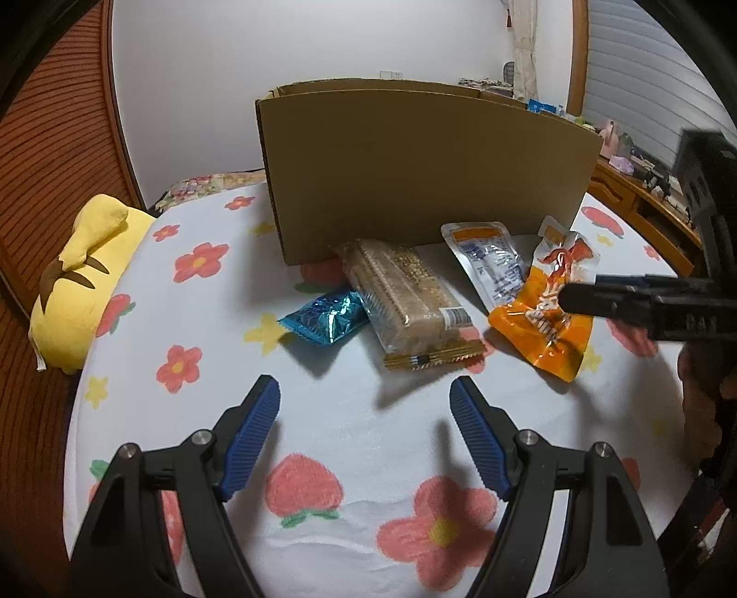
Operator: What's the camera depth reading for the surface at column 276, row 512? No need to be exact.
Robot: 95 mm
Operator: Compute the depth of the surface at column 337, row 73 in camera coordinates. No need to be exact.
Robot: 1409 mm
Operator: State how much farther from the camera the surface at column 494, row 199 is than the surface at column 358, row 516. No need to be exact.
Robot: 105 mm
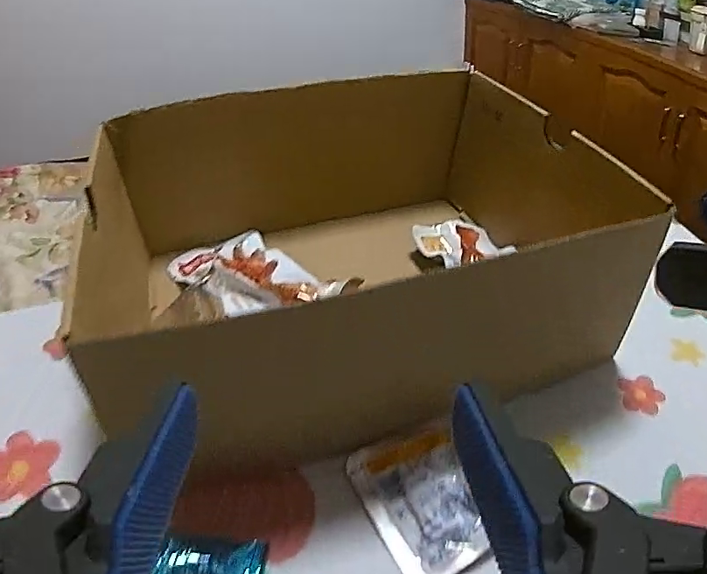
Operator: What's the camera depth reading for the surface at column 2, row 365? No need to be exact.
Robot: 322 mm
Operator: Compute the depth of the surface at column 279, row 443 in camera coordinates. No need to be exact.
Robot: 253 mm
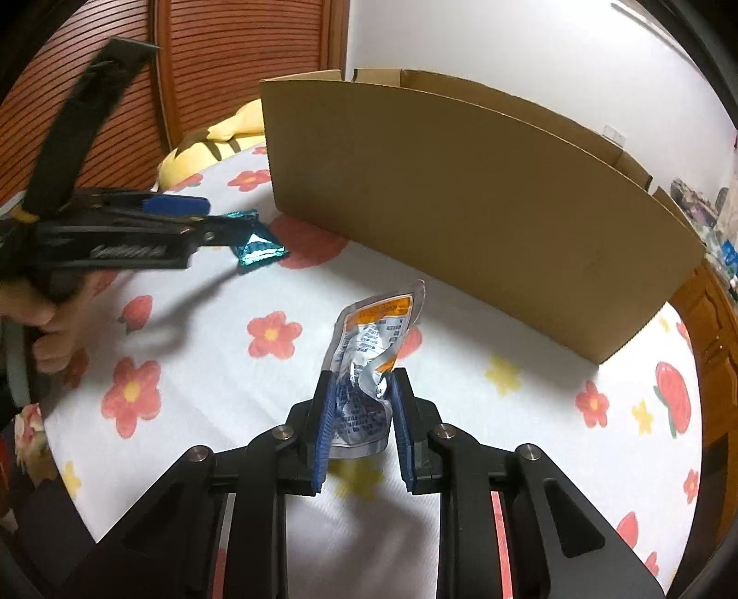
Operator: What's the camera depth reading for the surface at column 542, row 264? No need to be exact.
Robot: 136 mm
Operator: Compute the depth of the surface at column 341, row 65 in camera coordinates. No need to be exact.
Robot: 1538 mm
